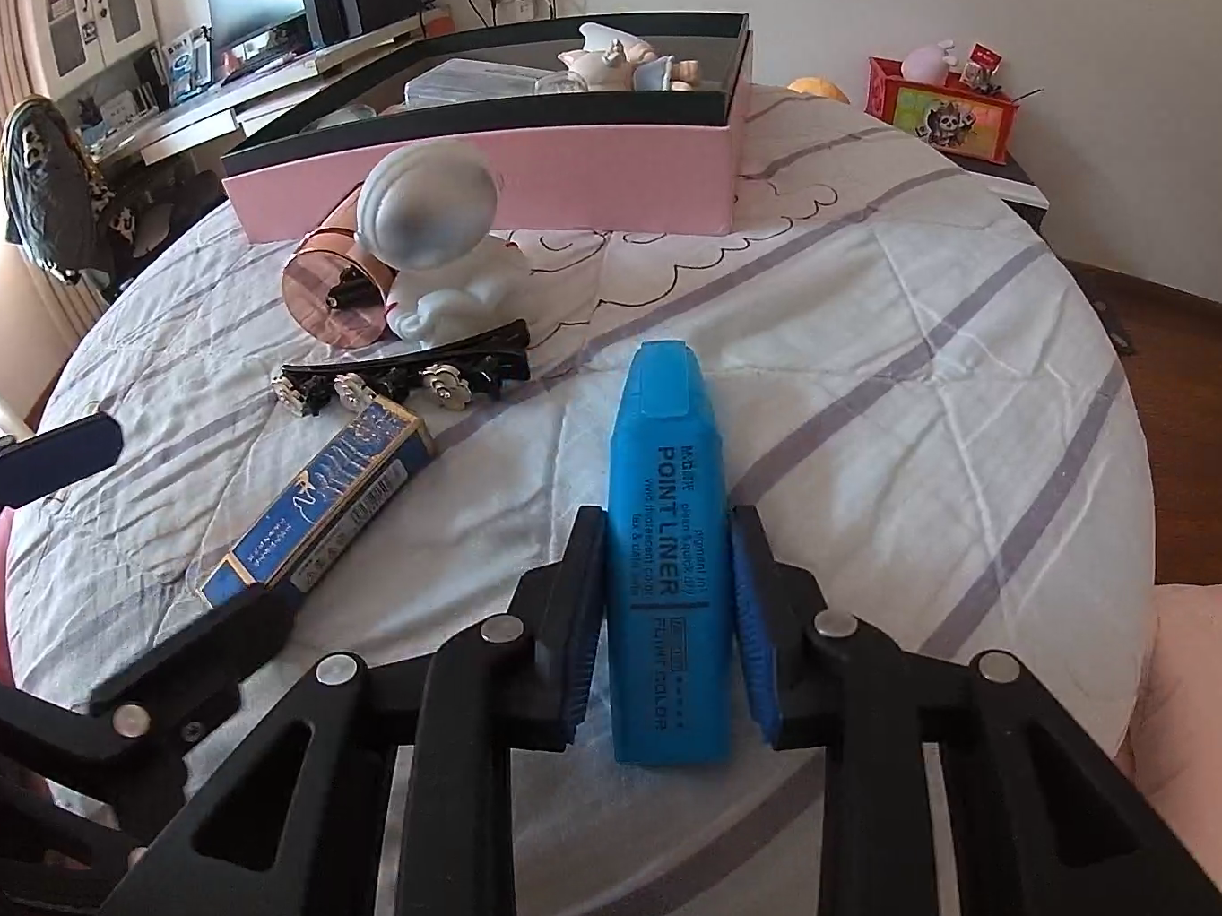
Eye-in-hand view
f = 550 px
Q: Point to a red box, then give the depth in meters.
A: (942, 109), 0.993m
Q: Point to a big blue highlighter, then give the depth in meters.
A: (668, 535), 0.108m
